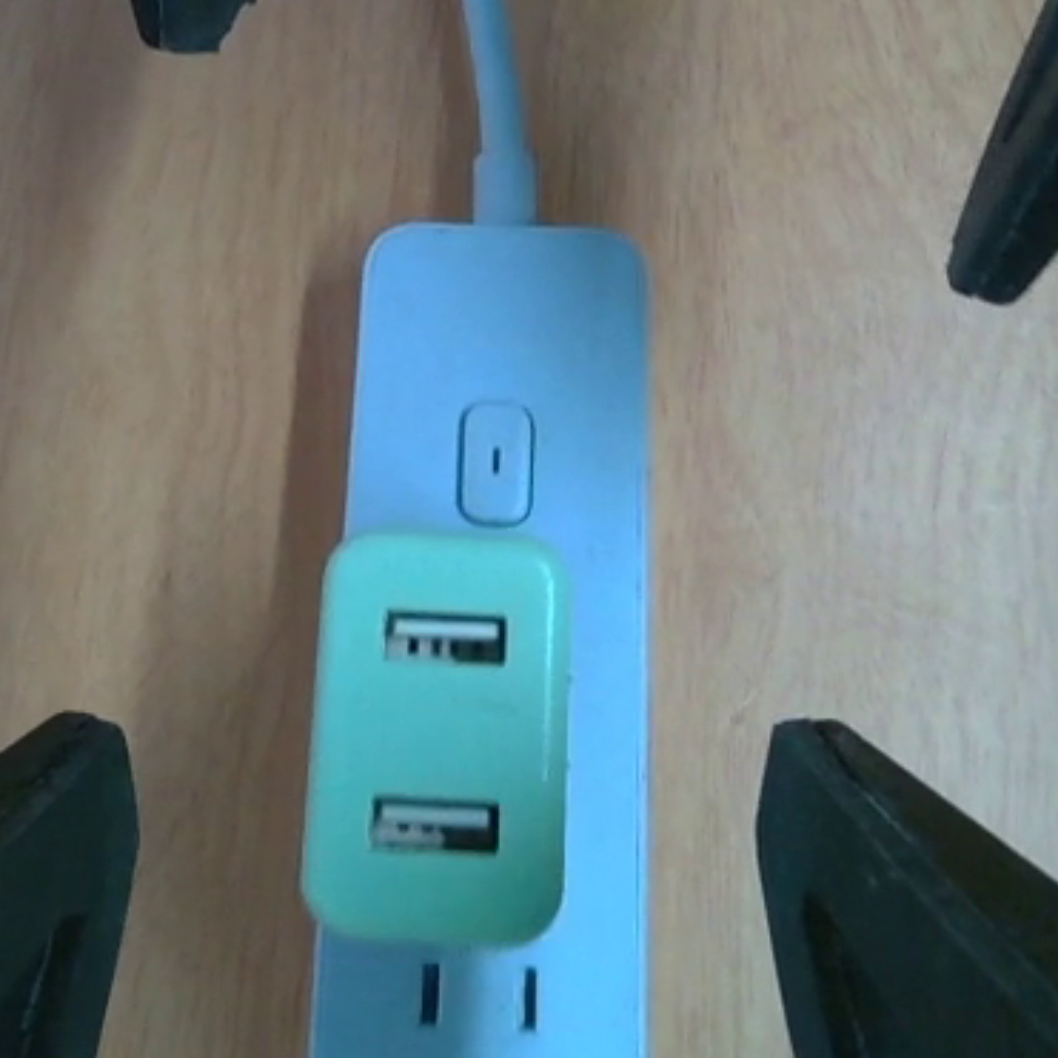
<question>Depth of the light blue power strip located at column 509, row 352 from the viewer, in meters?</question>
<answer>About 0.167 m.</answer>
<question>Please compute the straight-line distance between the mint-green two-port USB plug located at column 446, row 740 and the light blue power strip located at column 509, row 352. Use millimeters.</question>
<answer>About 70 mm.</answer>
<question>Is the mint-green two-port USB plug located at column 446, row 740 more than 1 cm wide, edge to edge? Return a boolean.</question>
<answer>True</answer>
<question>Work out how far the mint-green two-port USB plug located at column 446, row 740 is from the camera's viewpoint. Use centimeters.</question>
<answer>About 11.0 cm.</answer>
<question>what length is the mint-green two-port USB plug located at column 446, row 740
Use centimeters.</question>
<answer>About 3.9 cm.</answer>
